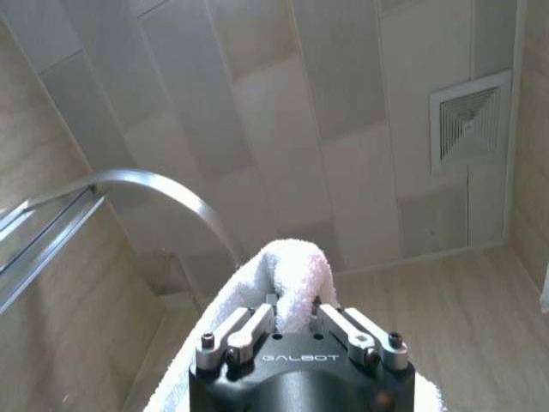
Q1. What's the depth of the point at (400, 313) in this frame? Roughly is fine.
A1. 132 cm

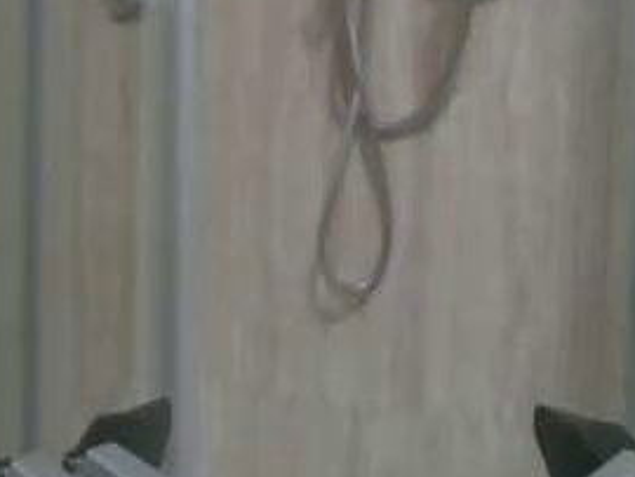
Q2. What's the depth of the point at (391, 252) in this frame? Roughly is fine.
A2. 126 cm

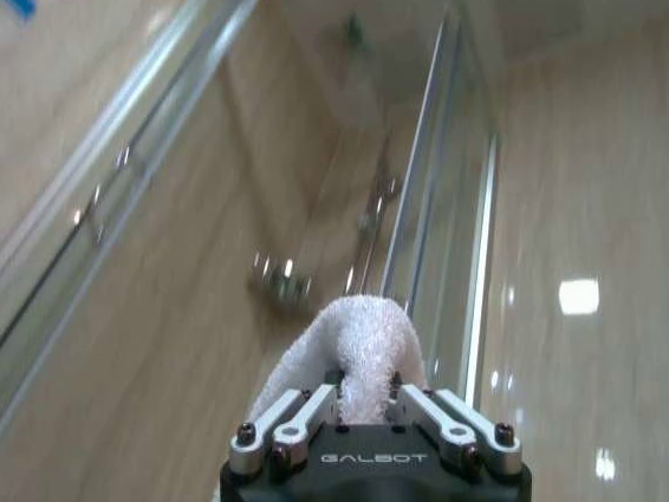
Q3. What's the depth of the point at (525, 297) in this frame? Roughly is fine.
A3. 98 cm

